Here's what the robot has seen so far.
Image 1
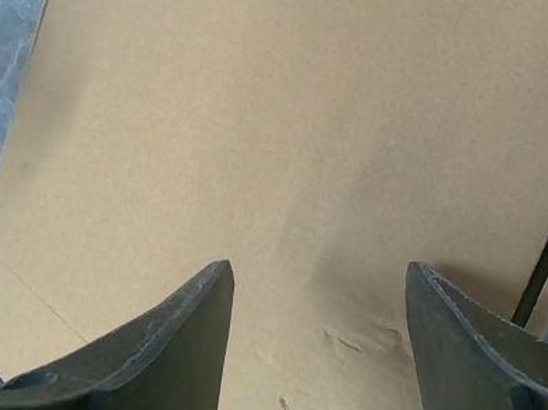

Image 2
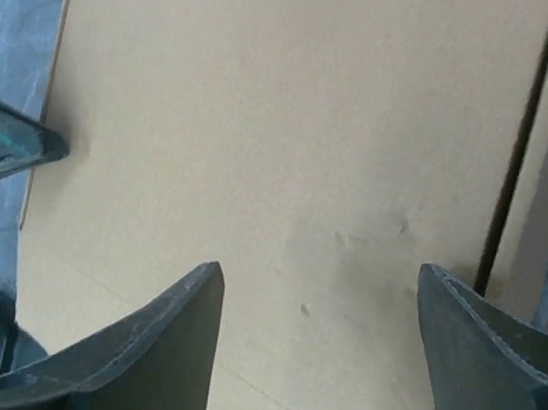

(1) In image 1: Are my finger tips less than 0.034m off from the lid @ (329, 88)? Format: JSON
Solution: {"result": false}
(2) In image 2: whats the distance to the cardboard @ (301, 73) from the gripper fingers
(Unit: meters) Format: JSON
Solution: {"result_m": 0.074}
